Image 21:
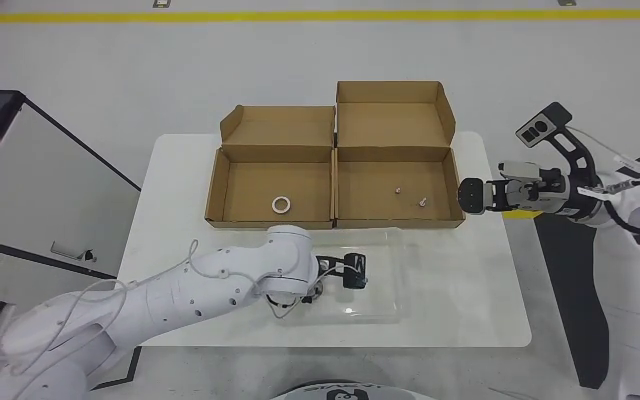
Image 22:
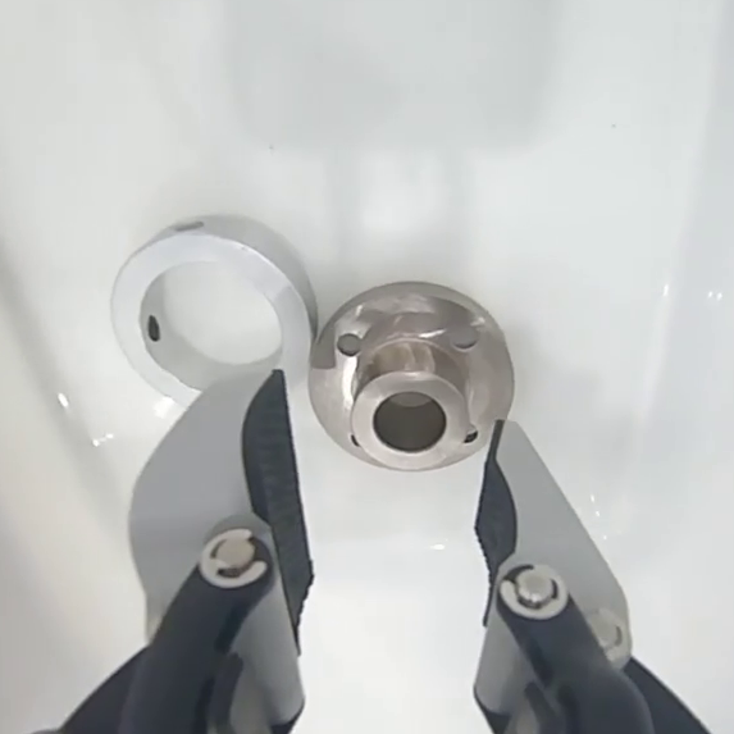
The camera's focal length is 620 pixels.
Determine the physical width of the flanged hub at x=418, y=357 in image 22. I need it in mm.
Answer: 54 mm
